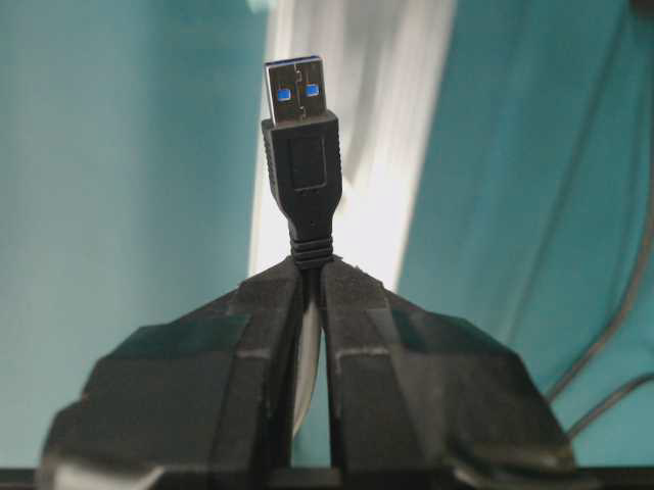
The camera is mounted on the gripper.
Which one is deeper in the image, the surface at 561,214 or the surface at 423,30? the surface at 561,214
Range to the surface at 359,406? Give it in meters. approx. 0.073 metres
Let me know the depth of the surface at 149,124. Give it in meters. approx. 0.253 metres
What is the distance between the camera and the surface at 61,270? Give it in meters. approx. 0.276 metres
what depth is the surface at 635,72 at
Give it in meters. approx. 0.289 metres
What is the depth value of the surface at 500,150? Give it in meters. approx. 0.294 metres
